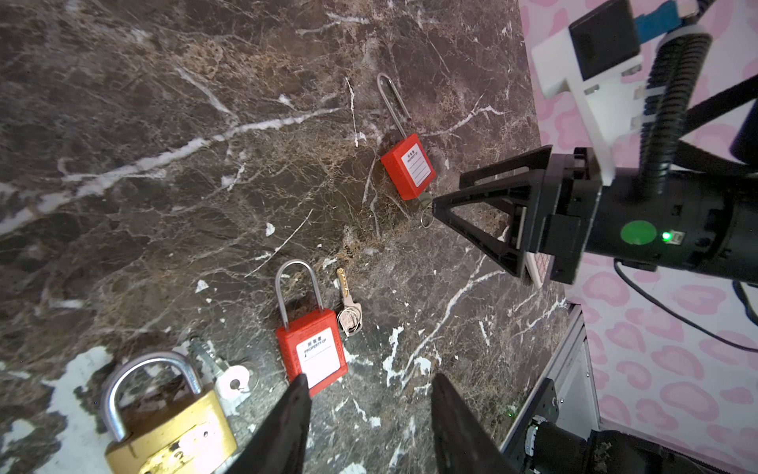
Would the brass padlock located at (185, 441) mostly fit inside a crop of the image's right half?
no

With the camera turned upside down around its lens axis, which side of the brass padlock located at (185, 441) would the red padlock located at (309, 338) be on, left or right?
left

